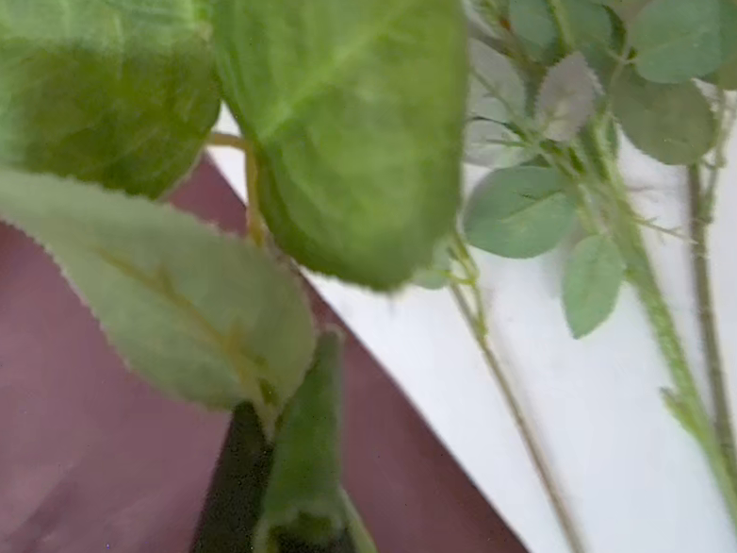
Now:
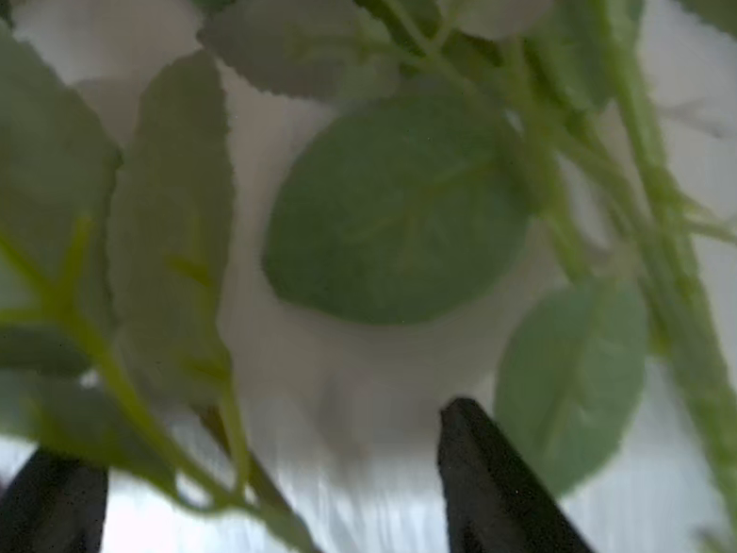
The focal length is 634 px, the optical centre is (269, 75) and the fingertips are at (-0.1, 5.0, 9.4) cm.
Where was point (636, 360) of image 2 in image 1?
[618, 276]
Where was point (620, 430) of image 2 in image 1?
[612, 305]
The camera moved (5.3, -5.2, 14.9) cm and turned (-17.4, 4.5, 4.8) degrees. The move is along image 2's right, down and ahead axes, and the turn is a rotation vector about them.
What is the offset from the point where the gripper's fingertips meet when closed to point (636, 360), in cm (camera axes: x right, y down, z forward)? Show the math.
Same point in image 1: (618, 276)
Lens distortion: small
Corrected for the turn = (618, 276) rotated by (17.4, -4.5, -4.8) degrees = (550, 48)
Parallax in y = 48 - 360 = -312 px
Pixels from centre = 48 - 75 = -27 px
Depth = (focal length * move down - pixels from centre * move ahead) / parallax = (634 * (-5.2) - (-27) * 14.9) / (-312) = (-3296.8 - (-402.3)) / (-312) = -2894.5 / (-312) = 9.3 cm
Right of the camera ≈ 5.4 cm
Down from the camera ≈ 3.9 cm
Offset = (right, down, depth) - fingertips = (5.4, 3.9, 9.3) - (-0.1, 5.0, 9.4) = (5.5, -1.1, -0.1) cm
Between the fingers? no
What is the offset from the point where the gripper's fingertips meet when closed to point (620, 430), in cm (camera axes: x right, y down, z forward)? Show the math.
Same point in image 1: (612, 305)
Lens distortion: small
Corrected for the turn = (612, 305) rotated by (17.4, -4.5, -4.8) degrees = (543, 74)
Parallax in y = 74 - 430 = -356 px
Pixels from centre = 74 - 75 = -1 px
Depth = (focal length * move down - pixels from centre * move ahead) / parallax = (634 * (-5.2) - (-1) * 14.9) / (-356) = (-3296.8 - (-14.9)) / (-356) = -3281.9 / (-356) = 9.2 cm
Right of the camera ≈ 5.1 cm
Down from the camera ≈ 4.9 cm
Offset = (right, down, depth) - fingertips = (5.1, 4.9, 9.2) - (-0.1, 5.0, 9.4) = (5.2, -0.1, -0.2) cm
Between the fingers? no
